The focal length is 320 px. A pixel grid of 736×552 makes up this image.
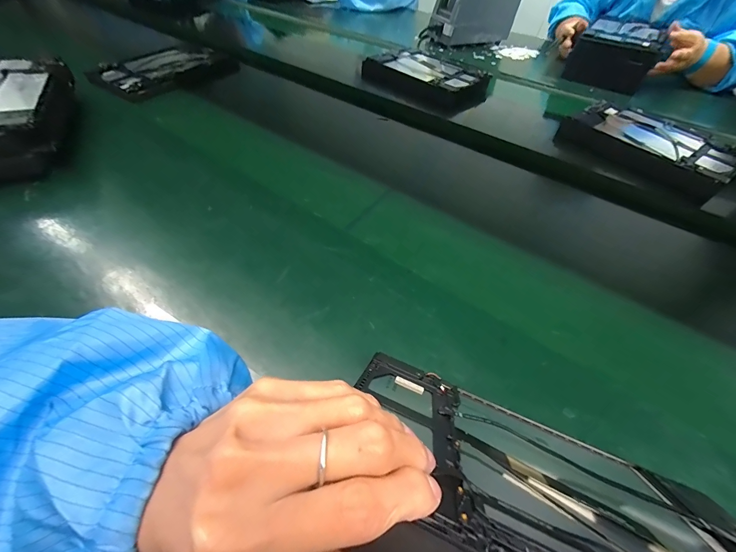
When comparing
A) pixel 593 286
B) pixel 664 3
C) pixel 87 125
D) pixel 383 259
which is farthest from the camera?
pixel 664 3

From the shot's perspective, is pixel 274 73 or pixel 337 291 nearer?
pixel 337 291

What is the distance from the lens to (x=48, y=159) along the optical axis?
0.424 m

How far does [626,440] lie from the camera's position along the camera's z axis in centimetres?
24.4

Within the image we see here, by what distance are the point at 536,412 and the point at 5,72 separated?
0.902 metres

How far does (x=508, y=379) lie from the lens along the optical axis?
0.269m

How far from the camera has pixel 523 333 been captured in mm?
298

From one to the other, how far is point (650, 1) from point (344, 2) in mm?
863

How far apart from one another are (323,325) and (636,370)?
30.1cm

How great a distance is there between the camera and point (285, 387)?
0.124 meters

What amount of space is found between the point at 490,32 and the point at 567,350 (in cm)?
94.0

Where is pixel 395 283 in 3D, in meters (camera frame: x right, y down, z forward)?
(0.029, 0.008, 0.333)

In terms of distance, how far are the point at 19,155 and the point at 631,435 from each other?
28.55 inches

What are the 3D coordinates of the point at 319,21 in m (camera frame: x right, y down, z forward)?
(-0.192, -1.007, 1.251)

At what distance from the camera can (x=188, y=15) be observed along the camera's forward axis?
1307 millimetres

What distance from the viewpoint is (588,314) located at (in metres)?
0.357

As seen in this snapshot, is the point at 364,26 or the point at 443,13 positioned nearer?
the point at 443,13

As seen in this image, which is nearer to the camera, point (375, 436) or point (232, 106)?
point (375, 436)

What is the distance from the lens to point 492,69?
790 millimetres

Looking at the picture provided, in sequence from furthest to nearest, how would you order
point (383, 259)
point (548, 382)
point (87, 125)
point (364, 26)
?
point (364, 26) > point (87, 125) > point (383, 259) > point (548, 382)

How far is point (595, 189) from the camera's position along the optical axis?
97.3cm

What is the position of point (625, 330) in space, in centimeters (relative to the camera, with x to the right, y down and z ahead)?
(28.6, 6.0, 35.1)

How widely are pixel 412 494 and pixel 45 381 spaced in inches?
6.61
